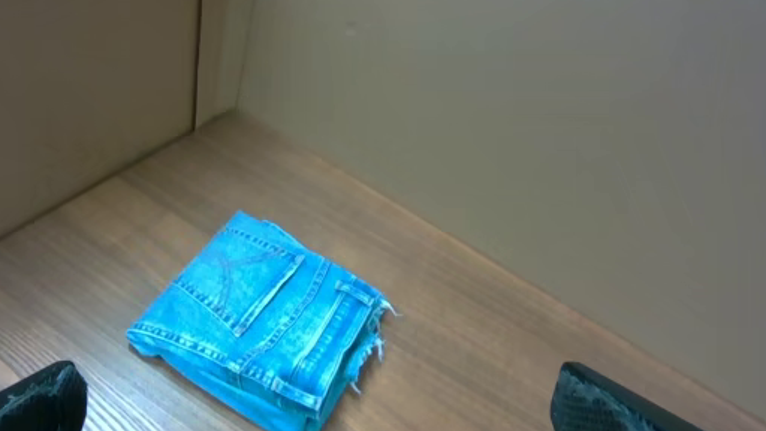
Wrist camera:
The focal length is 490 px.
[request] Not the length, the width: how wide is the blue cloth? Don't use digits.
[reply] Two hundred thirty-seven millimetres
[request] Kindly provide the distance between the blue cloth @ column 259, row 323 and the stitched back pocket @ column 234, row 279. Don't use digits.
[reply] Sixty-five millimetres
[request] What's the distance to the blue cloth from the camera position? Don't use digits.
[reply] Five hundred fifty millimetres
